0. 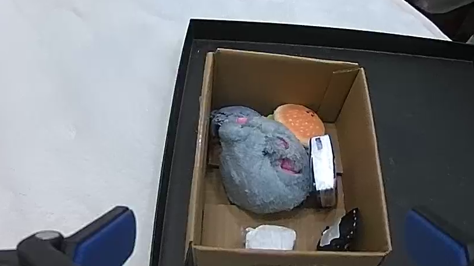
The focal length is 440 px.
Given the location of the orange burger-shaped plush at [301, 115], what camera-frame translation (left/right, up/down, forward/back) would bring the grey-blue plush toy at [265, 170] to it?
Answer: right: 1.4 inches; up: 1.8 inches; forward: 2.8 inches
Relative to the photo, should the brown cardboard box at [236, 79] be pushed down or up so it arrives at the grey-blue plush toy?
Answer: down
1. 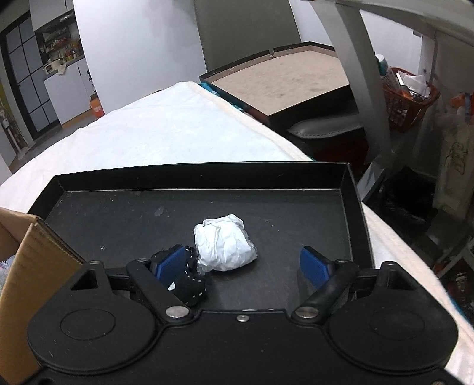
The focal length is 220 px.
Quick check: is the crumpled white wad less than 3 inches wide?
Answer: yes
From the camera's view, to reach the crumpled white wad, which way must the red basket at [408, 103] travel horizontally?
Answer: left
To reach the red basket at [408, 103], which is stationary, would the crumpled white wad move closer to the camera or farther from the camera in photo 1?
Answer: farther
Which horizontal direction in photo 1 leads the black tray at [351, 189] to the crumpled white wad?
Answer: left
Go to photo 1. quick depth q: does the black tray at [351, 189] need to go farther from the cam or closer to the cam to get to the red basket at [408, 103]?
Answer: farther
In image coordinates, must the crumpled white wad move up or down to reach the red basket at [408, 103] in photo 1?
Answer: up
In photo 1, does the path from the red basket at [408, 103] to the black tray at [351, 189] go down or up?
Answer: down
